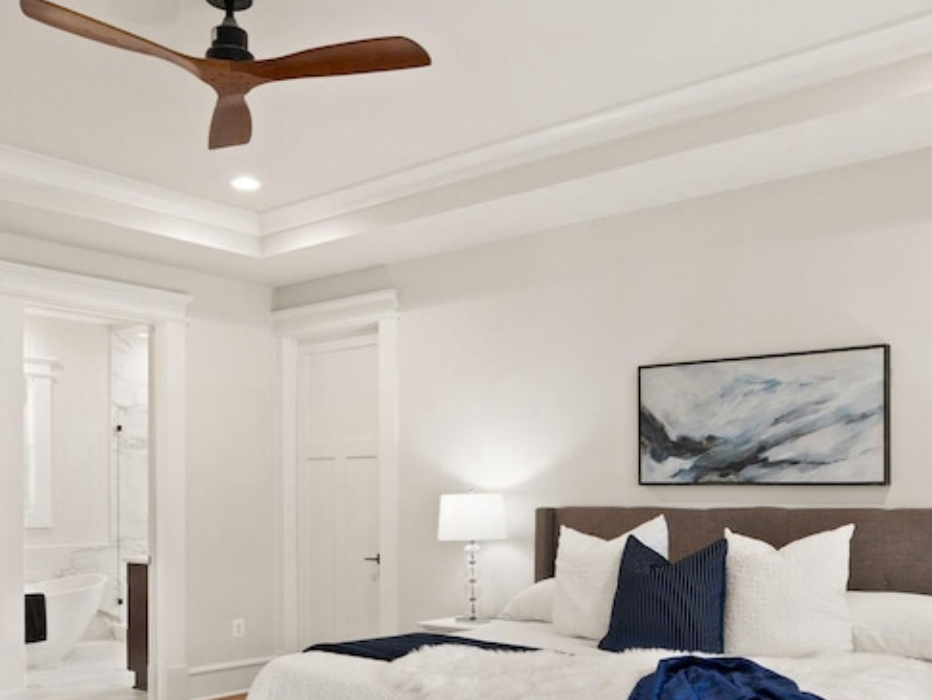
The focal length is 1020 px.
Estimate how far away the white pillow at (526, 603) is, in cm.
454.3
